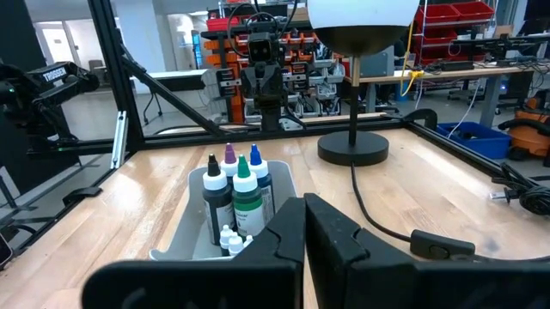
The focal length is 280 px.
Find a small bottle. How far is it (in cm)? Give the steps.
Location: (247, 198)
Endpoints: (244, 157), (250, 235)
Size in pixels = √((250 − 244)² + (235 − 157)²) = 78 px
Physical size ≈ 9.4 cm
Depth = focal length × physical size / size in pixels = 280 × 9.4 / 78 = 33.7 cm
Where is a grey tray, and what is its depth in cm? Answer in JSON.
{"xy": [192, 247], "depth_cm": 34.1}
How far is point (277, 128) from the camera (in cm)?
74.8
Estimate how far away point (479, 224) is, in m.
0.367
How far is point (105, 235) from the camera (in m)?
0.400
